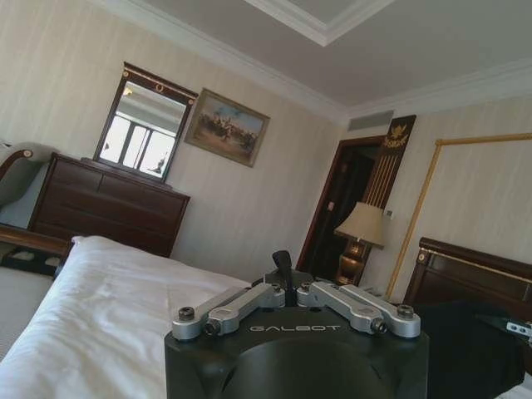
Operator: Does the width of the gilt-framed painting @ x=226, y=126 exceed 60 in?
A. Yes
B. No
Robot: B
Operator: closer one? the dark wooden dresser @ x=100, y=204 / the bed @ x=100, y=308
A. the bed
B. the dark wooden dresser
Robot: A
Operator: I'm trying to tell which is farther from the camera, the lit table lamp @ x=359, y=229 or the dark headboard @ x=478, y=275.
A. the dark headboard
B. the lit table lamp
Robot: B
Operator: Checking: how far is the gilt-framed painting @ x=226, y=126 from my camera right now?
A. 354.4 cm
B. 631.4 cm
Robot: A
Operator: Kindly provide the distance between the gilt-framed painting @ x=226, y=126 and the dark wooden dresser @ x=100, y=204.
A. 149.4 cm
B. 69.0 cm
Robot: A
